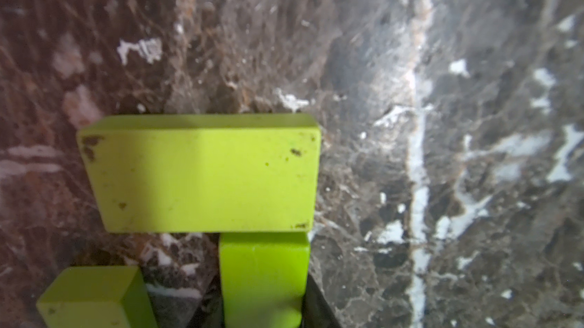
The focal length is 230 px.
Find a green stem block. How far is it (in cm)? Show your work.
Pixel: (264, 295)
Edge pixels: (223, 298), (302, 297)
Apparent span = √((302 - 223)² + (298 - 297)²) = 79 px
True span ≈ 2.7 cm
Depth = focal length × true span / apparent span = 230 × 2.7 / 79 = 7.9 cm
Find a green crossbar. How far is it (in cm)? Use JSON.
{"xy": [202, 173], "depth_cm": 6.1}
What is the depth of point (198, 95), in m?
0.068
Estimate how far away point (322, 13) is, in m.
0.060
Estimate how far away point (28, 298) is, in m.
0.101
